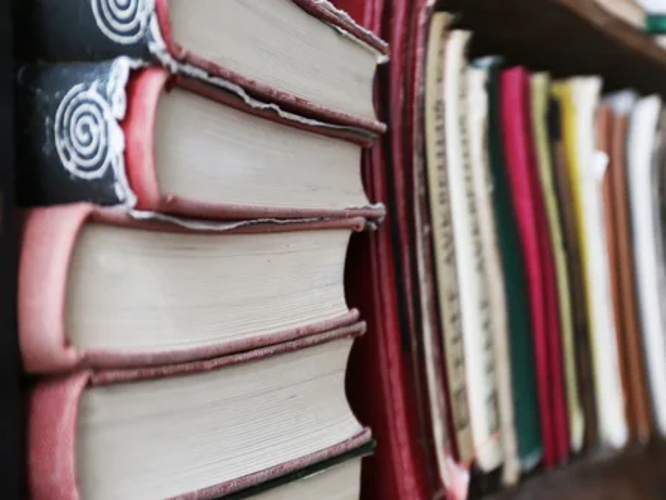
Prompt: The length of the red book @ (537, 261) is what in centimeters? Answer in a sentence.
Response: The real-world length of the red book @ (537, 261) comes to approximately 21.1 centimeters.

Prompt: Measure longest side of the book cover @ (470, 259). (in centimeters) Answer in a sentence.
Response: The actual length of the book cover @ (470, 259) is close to 21.8 centimeters.

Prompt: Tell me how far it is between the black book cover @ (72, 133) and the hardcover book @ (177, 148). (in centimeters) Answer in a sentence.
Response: The vector from the black book cover @ (72, 133) to the hardcover book @ (177, 148) has a length of 3.7 centimeters.

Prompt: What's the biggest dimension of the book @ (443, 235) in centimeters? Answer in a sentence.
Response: From one end to the other, the book @ (443, 235) is roughly 21.5 centimeters.

